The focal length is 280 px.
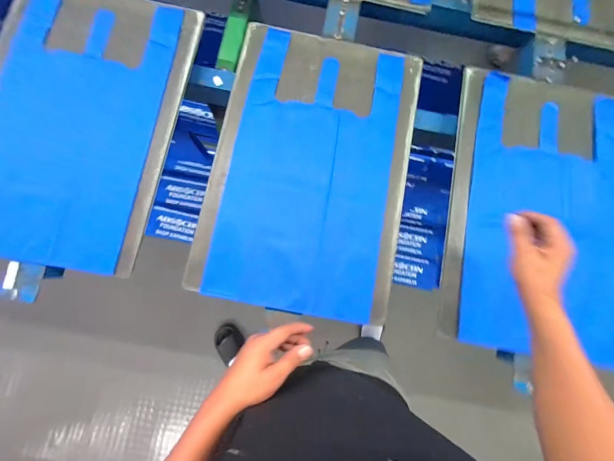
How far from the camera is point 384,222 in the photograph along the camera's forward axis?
1.862ft

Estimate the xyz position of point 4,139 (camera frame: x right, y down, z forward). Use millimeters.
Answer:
(-567, -171, 518)

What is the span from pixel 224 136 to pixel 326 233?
0.956ft

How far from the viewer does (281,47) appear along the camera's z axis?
0.606 m

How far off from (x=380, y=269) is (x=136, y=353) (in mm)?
1356

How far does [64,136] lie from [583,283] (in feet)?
3.600

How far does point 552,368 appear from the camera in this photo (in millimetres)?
363

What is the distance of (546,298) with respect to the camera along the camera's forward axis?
377mm

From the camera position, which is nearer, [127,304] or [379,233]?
[379,233]

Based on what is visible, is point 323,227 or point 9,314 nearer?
point 323,227

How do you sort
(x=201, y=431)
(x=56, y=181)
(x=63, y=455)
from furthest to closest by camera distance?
(x=63, y=455)
(x=56, y=181)
(x=201, y=431)

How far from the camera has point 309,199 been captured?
0.564m

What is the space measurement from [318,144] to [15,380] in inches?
65.73

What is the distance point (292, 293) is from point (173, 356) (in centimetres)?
120.6

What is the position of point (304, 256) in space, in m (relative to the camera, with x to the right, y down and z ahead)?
(-0.005, 0.052, 0.549)

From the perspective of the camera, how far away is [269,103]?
0.587 m

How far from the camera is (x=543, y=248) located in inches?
15.60

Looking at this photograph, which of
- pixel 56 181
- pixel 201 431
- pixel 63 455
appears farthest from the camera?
pixel 63 455

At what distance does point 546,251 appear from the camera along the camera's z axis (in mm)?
393

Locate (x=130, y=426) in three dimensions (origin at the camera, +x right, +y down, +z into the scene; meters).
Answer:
(-0.766, 0.851, 1.200)

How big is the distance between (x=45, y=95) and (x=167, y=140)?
0.227m

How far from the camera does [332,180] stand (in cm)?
57.3

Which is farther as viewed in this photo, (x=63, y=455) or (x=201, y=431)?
(x=63, y=455)
